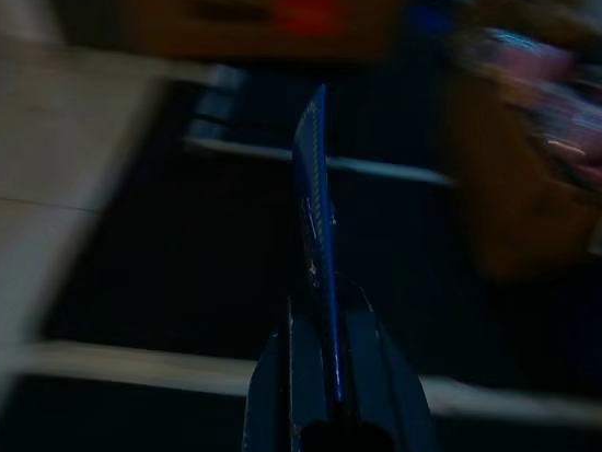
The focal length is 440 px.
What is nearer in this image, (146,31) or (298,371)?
(298,371)

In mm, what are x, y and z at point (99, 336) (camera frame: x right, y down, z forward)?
(-372, 204, 810)

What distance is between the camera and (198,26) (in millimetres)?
756

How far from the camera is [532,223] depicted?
0.811m

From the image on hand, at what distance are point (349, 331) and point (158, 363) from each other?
78.5cm

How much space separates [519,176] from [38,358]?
91.7 centimetres

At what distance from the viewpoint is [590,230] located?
78.9 cm

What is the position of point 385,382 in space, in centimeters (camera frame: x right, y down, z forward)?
(1.4, 2.5, 7.3)

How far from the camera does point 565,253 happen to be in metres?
0.839

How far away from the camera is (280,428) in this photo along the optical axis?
69 millimetres

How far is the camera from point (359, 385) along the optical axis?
0.072m

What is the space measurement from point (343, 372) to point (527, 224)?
2.777 ft

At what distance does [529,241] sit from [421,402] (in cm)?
86.4

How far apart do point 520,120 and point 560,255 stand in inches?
10.41

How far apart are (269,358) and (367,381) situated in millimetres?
20

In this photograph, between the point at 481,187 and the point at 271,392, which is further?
the point at 481,187

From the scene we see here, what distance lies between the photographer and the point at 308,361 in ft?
0.253

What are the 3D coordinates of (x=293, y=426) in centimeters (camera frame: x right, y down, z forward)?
(-0.1, 3.0, 6.8)

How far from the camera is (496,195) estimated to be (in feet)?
2.891

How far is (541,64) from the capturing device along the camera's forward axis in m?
0.924

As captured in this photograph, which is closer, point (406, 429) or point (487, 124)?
point (406, 429)
